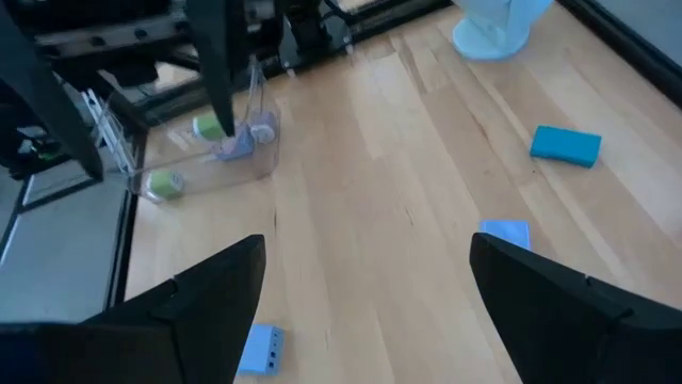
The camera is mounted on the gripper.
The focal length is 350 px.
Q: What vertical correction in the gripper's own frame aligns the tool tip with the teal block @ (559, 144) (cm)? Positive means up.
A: -3.1
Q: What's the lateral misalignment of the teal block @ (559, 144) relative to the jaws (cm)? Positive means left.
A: -23.3
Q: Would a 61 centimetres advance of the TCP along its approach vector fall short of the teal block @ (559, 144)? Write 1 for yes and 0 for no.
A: 0
